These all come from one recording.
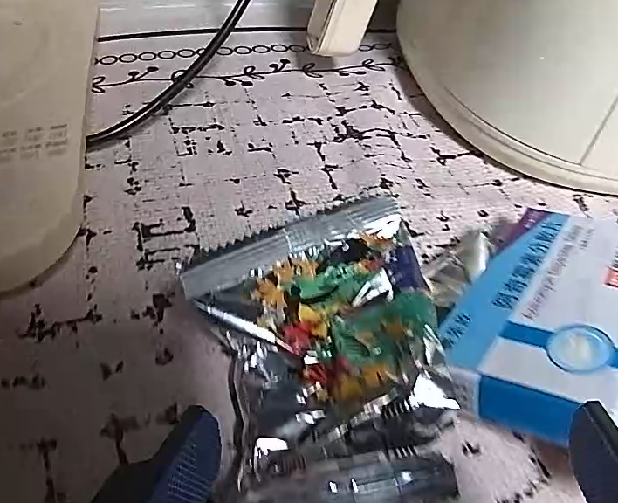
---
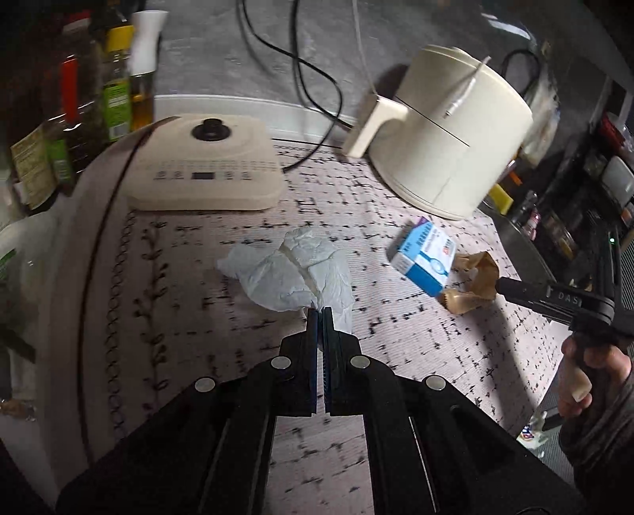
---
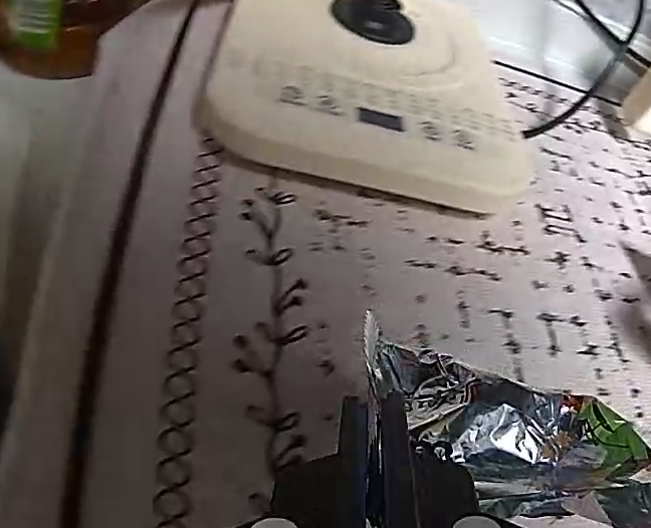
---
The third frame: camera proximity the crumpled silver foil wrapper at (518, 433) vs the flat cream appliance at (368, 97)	The crumpled silver foil wrapper
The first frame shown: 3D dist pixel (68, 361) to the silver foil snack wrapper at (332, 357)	3.5 in
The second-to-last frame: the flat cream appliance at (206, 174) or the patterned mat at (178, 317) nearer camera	The patterned mat
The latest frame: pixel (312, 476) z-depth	3.7 in
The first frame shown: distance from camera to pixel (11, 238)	6.2 in
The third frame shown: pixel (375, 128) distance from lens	11.6 in
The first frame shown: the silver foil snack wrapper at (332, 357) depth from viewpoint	6.1 in
